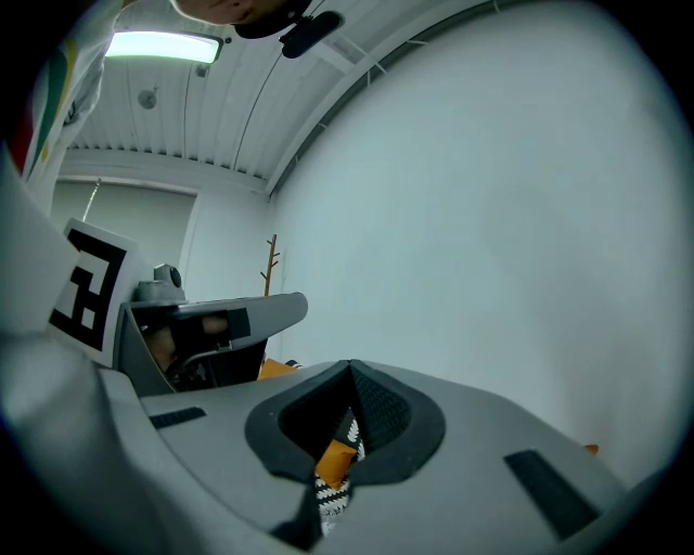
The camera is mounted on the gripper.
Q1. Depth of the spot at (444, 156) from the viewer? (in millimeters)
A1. Approx. 482mm

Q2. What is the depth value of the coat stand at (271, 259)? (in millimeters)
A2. Approx. 1456mm

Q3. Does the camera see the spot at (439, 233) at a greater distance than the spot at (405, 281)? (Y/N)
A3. N

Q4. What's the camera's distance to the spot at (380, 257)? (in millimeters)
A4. Approx. 683mm

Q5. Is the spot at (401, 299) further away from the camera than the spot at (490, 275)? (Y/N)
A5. Y

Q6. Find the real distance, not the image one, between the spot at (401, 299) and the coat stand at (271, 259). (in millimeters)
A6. Approx. 1291mm

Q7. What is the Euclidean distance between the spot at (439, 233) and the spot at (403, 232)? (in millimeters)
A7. Approx. 144mm

